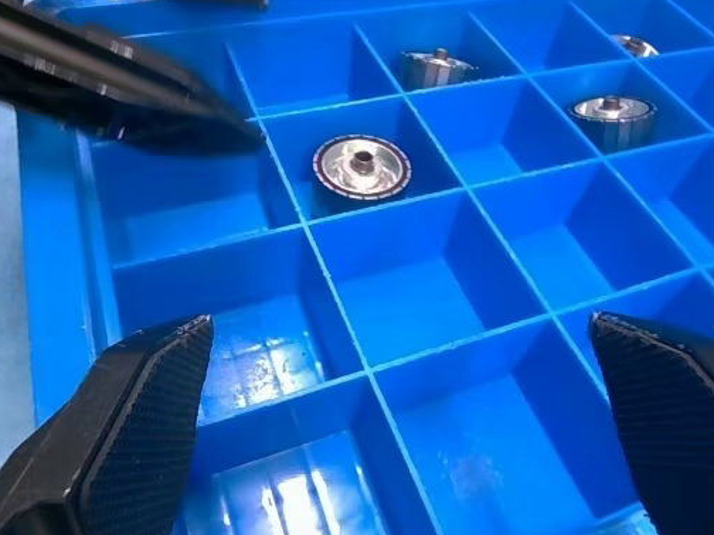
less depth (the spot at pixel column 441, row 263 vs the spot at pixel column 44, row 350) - the spot at pixel column 44, row 350
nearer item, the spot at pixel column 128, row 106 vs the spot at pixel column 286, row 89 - the spot at pixel column 128, row 106
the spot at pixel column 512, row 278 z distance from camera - 0.180 m
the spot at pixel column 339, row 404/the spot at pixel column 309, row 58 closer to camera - the spot at pixel column 339, row 404
